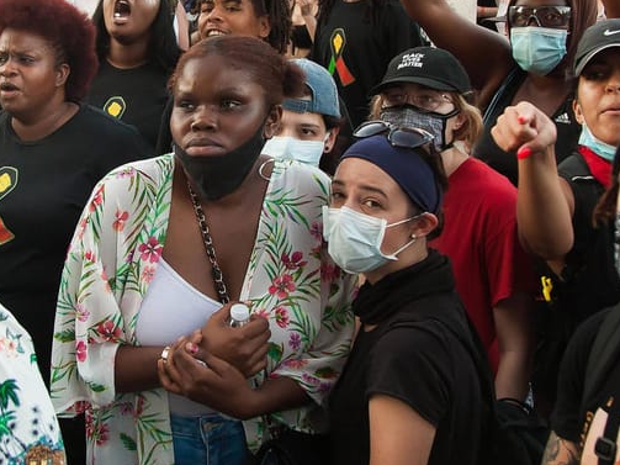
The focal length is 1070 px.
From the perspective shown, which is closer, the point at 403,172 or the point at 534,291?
the point at 403,172

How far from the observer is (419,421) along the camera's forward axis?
8.19 feet

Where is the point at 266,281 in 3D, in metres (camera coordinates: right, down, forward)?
(-0.12, 0.13, 2.87)

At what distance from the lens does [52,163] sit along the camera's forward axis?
3562 millimetres

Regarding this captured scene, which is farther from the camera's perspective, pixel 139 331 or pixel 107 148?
pixel 107 148

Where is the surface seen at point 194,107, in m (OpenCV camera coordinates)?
(-0.32, -0.35, 2.96)

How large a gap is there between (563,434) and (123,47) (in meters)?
3.08

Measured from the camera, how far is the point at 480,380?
8.83ft

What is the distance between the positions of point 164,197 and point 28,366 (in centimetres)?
118

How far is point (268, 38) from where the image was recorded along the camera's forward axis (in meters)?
4.96

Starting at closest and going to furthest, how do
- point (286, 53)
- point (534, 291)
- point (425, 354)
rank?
point (425, 354) < point (534, 291) < point (286, 53)

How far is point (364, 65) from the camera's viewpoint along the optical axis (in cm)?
517

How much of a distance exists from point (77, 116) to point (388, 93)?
1.10m

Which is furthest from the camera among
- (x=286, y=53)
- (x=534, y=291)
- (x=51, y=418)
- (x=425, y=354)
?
(x=286, y=53)

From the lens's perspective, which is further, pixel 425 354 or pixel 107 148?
pixel 107 148

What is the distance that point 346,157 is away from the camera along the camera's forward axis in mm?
2818

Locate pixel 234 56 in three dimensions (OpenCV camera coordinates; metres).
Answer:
(-0.21, -0.50, 3.01)

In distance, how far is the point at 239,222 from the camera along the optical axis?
2.97m

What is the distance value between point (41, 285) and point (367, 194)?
4.32ft

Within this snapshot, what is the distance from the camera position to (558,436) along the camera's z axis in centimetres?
235

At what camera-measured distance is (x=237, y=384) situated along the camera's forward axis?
106 inches

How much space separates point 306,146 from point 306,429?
1.09 meters

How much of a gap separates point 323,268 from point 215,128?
0.48m
